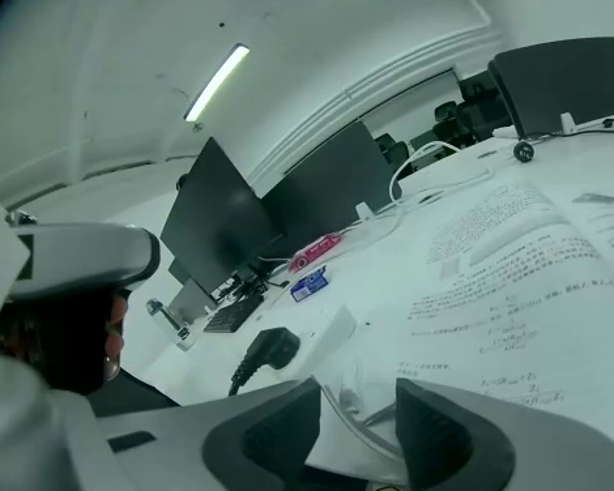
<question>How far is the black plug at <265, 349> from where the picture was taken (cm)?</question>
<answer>Roughly 14.8 centimeters</answer>
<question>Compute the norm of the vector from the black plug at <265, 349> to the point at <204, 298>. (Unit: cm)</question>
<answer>Roughly 121.9 centimeters</answer>
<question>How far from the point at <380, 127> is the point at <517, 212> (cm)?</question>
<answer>Roughly 370.4 centimeters</answer>
